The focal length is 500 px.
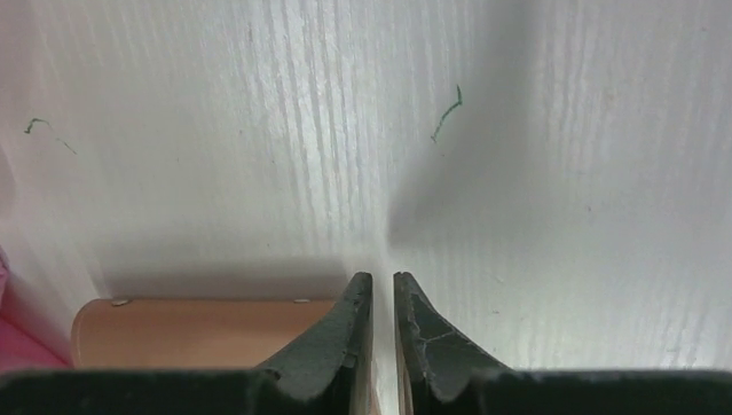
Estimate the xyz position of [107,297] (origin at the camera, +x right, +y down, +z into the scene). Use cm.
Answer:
(-10.4, 3.6, 20.2)

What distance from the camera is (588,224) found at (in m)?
0.145

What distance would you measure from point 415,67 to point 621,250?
83 millimetres

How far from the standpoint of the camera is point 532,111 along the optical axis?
13.2cm

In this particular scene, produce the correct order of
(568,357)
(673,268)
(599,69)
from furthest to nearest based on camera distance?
(568,357)
(673,268)
(599,69)

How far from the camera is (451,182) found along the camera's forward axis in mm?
147

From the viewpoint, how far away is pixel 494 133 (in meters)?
0.137

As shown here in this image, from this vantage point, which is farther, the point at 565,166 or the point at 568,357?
the point at 568,357

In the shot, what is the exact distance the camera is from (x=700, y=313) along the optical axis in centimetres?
15.1

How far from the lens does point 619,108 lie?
5.00 inches

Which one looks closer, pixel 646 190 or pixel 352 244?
pixel 646 190

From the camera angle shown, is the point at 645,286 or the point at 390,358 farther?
the point at 390,358

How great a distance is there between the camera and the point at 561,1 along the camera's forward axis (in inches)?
4.66

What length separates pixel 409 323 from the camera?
0.101m

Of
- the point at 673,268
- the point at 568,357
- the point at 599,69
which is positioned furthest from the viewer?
the point at 568,357

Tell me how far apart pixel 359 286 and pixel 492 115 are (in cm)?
5.9

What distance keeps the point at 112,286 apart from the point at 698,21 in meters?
0.211

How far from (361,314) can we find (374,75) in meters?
0.065

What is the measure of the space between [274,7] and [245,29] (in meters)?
0.010

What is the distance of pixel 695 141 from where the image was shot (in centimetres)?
12.7

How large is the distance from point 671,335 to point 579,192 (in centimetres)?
6.4

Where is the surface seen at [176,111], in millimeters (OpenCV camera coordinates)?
(-57, -29, 154)

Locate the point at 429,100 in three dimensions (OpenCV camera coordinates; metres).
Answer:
(0.017, -0.029, 0.137)
